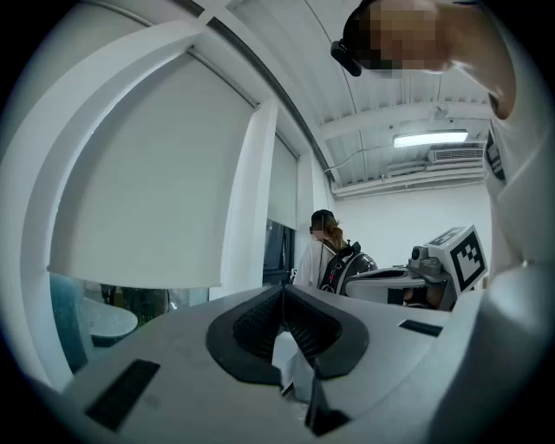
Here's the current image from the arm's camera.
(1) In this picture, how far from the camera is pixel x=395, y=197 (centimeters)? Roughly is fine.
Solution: 210cm
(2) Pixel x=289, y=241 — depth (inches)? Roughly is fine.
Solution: 53in
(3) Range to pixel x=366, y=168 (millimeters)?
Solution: 2132mm
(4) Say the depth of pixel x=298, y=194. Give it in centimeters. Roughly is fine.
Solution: 145cm
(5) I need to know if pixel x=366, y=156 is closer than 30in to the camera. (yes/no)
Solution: No
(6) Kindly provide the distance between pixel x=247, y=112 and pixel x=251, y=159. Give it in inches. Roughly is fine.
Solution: 22in
